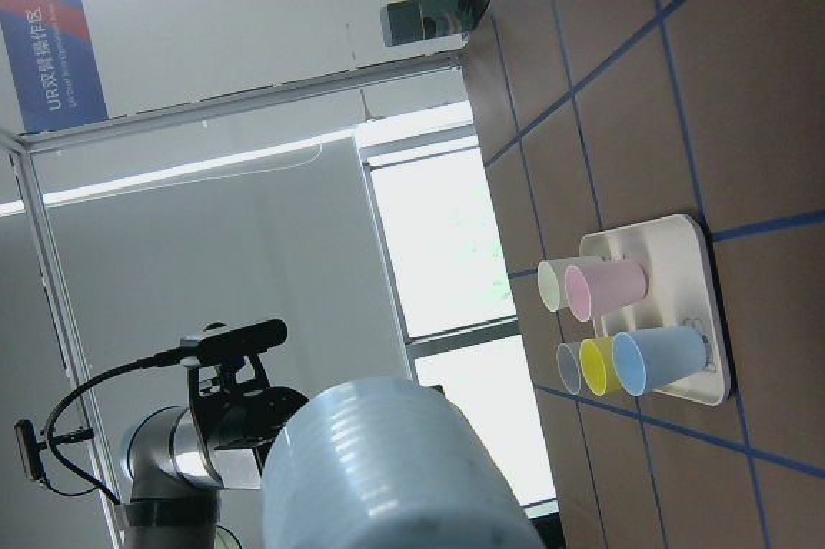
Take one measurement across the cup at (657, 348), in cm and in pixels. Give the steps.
Real size ≈ 6.4 cm
Edge pixels: (649, 328), (671, 382)
Size in pixels = √((671 - 649)² + (382 - 328)²) = 58 px
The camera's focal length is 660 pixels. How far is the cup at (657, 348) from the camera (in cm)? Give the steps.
Distance = focal length × real size / size in pixels = 660 × 6.4 / 58 = 72.8 cm
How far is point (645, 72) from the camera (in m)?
0.748
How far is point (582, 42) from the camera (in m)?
0.872
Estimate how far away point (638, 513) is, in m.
1.052
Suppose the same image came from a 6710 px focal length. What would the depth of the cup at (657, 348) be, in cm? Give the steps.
Distance = focal length × real size / size in pixels = 6710 × 6.4 / 58 = 740.4 cm
